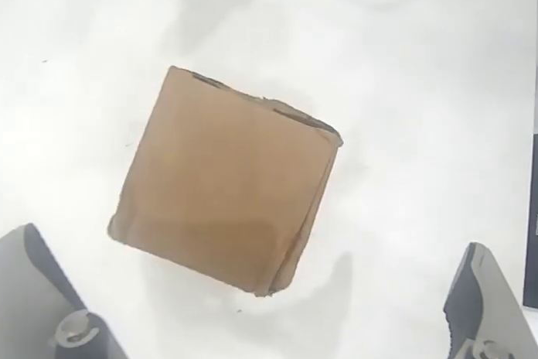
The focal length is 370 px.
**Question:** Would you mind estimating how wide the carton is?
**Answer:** About 8.2cm.

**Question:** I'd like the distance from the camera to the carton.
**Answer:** About 15.9cm.

